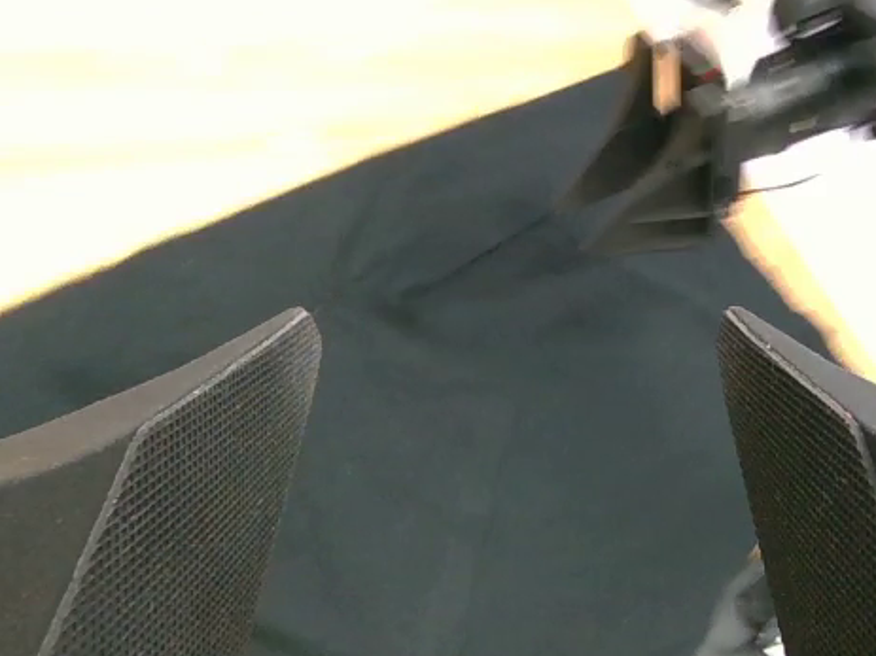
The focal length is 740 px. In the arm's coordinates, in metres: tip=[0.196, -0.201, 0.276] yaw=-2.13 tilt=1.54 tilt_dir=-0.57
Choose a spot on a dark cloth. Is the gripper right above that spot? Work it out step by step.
Dark cloth: at (502, 397)
Going straight down, the gripper lands at: (204, 578)
Offset right in the image ≈ 0.148 m
Offset up in the image ≈ 0.125 m
Image right, in the arm's axes = (cos(yaw), sin(yaw)) = (cos(-2.13), sin(-2.13)) = (-0.531, -0.848)
Image up, in the arm's axes = (-sin(yaw), cos(yaw)) = (0.848, -0.531)
Move = offset right × image right + offset up × image up = 0.148 × (-0.531, -0.848) + 0.125 × (0.848, -0.531) = (0.027, -0.192) m
Goal = tip + move = (0.196, -0.201) + (0.027, -0.192) = (0.223, -0.393) m
Distance to move = √(0.027² + (-0.192)²) = 0.194 m
Lined up (within 0.02 m)? 0.194 ≥ 0.02, so no
